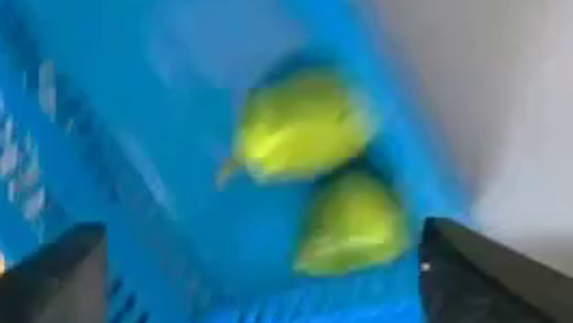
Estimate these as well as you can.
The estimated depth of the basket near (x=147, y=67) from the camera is 8 inches.
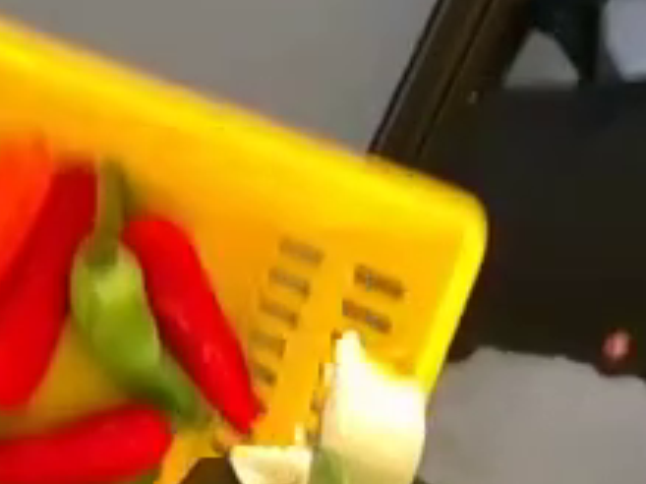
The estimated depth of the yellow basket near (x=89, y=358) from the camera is 7 inches.
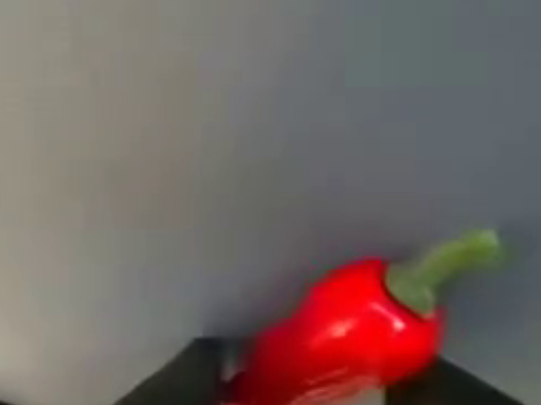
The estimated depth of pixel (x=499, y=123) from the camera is 3 inches.
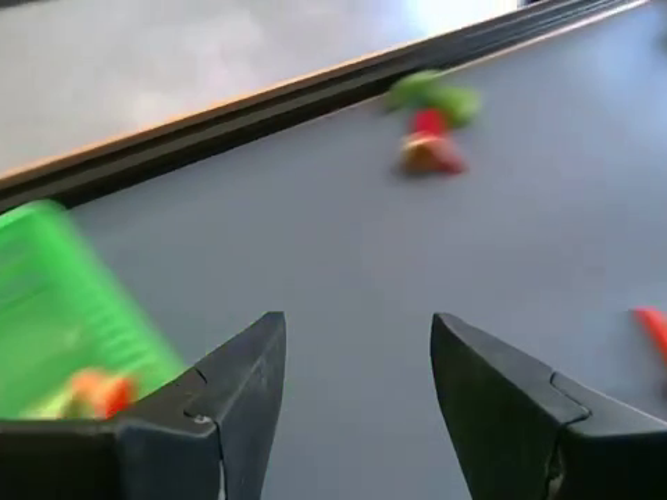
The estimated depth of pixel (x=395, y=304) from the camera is 11 inches.
